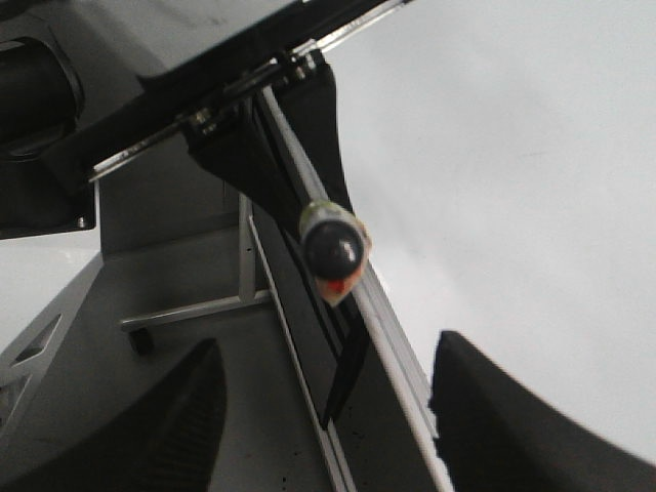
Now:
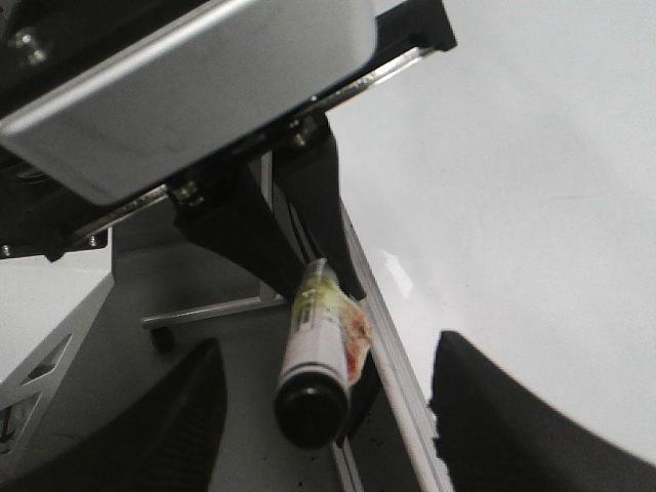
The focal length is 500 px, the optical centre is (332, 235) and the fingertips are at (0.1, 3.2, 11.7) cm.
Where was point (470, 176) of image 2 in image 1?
[444, 143]
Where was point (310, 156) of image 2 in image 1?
[311, 84]
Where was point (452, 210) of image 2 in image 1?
[429, 175]
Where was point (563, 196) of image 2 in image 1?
[528, 155]
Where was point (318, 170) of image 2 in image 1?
[319, 98]
